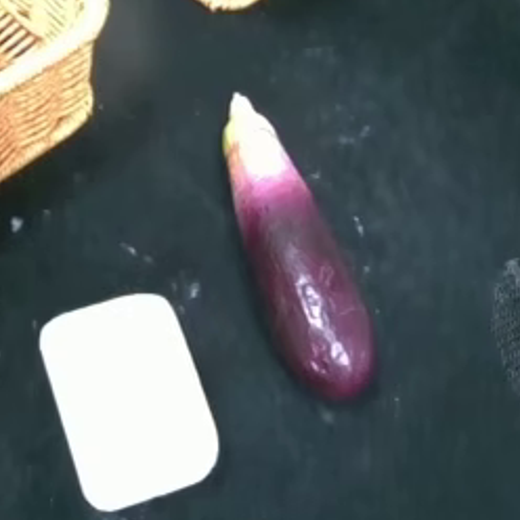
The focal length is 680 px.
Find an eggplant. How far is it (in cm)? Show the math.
Pixel: (319, 323)
Endpoints: (250, 265), (329, 231)
Apparent span = √((329 − 250)² + (265 − 231)²) = 86 px
Actual span ≈ 4.0 cm
Depth = focal length × actual span / apparent span = 680 × 4.0 / 86 = 31.6 cm
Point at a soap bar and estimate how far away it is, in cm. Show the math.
Pixel: (128, 395)
Endpoints: (97, 305), (161, 496)
Apparent span = √((161 − 97)² + (496 − 305)²) = 201 px
Actual span ≈ 8.5 cm
Depth = focal length × actual span / apparent span = 680 × 8.5 / 201 = 28.8 cm
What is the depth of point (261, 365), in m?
0.322
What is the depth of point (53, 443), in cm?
29.0
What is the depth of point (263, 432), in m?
0.310
